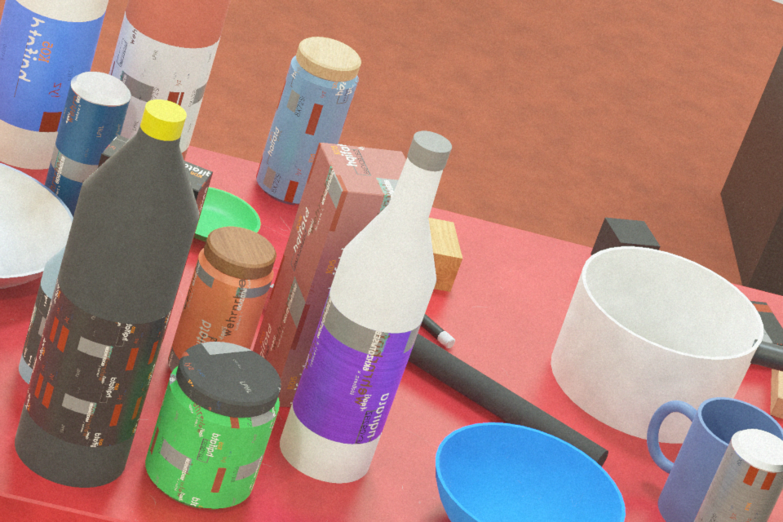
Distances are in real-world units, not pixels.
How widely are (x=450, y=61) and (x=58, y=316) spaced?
291.8 cm

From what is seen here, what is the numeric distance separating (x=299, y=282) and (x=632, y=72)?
2.955 metres

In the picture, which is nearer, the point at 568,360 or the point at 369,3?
the point at 568,360

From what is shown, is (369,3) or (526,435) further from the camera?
(369,3)

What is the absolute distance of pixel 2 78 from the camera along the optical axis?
219.0 cm

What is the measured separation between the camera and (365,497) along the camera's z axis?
6.422 ft

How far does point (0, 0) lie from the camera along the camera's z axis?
171.01 inches

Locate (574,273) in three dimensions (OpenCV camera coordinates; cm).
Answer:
(17.6, 1.2, 235.7)

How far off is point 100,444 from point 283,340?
0.224 m

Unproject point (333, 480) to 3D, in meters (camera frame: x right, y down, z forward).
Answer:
(-0.047, 0.176, 1.959)

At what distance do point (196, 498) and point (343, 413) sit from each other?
13.9 cm

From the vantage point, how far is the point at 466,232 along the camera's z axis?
236.2 cm

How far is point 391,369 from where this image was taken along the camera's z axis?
1912 mm

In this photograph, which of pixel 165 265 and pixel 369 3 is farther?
pixel 369 3

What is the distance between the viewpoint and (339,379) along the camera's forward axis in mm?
1910

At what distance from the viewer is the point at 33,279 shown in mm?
2024

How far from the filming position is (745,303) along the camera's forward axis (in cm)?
221.2
